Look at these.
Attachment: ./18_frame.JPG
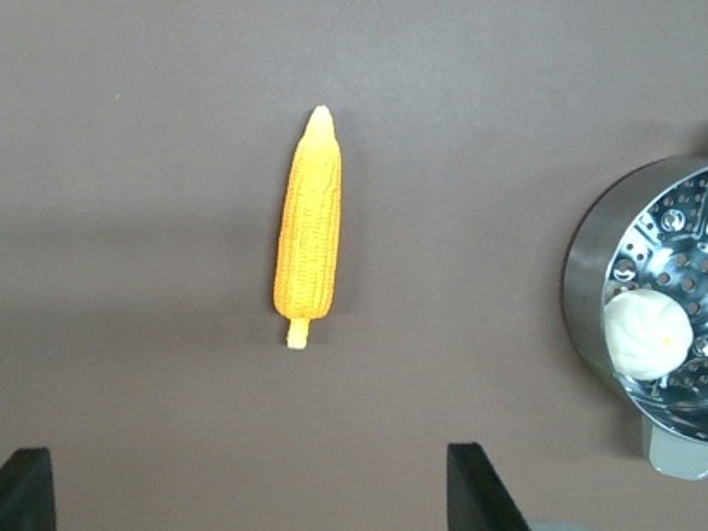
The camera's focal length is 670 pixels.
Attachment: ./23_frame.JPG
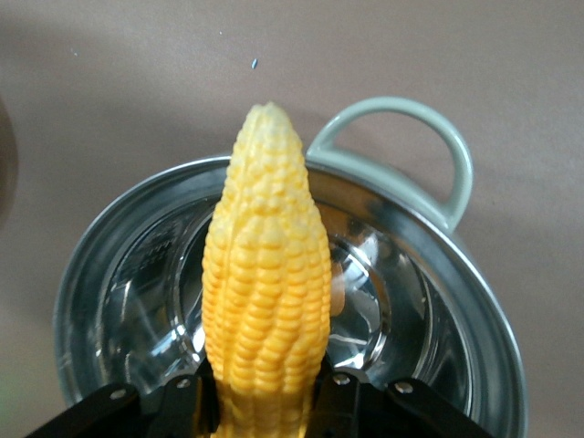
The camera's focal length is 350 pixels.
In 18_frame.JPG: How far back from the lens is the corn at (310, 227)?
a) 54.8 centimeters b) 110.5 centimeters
a)
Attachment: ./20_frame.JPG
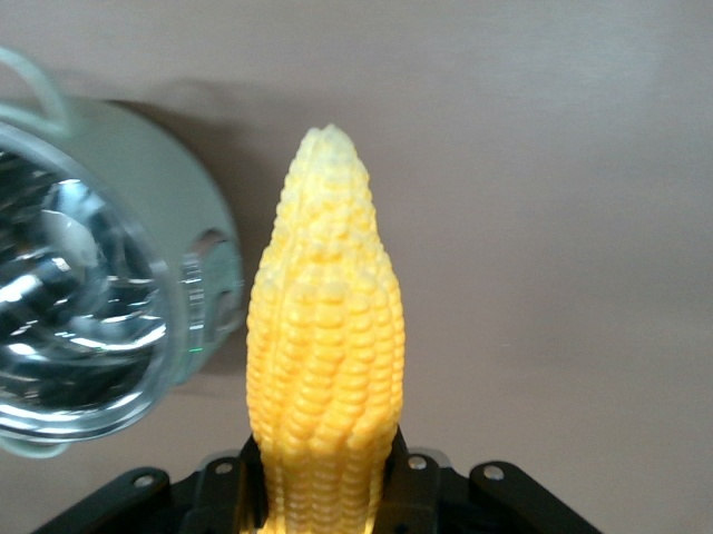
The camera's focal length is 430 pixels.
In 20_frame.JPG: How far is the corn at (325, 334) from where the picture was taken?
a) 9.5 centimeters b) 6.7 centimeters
a)
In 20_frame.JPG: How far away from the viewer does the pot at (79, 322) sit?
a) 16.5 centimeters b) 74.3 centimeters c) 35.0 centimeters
c)
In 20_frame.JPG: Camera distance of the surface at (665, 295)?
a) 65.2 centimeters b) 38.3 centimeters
b)
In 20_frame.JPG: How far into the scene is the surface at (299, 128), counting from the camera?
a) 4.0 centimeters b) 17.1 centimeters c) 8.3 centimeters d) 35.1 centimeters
d)
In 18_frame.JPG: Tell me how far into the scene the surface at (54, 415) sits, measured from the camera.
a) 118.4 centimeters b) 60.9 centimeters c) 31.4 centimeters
b)
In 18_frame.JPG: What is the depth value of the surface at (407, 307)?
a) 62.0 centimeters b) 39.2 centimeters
a)
